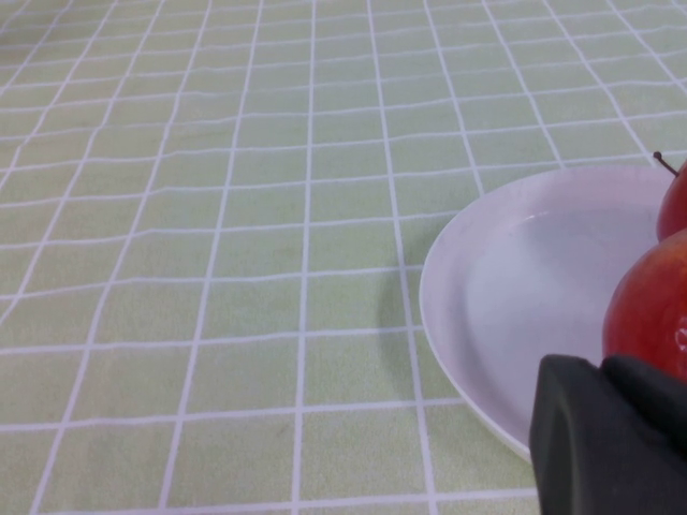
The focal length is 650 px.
[request] For the point at column 347, row 205 and the point at column 432, row 292, which is farther from the camera?
[reply] the point at column 347, row 205
[request] How much more remote from the camera is the point at column 517, row 52 than the point at column 483, row 285 (mm)?
[reply] 179 mm
[request] How far back from the lens is the point at column 167, row 138 (mm)?
[reply] 427 mm
[request] Which is at a greater distance from the camera, the point at column 681, row 38 or the point at column 61, row 449?
[reply] the point at column 681, row 38
[request] distance from the point at column 517, row 52 to the point at column 347, row 205 (mm)?
[reply] 213 mm
[request] Work out how far the point at column 167, row 138 is from the point at column 483, row 285. Give it in mm.
[reply] 238 mm
[request] Between the point at column 432, row 292 and the point at column 681, row 38, what's the distance (mm)?
[reply] 331 mm
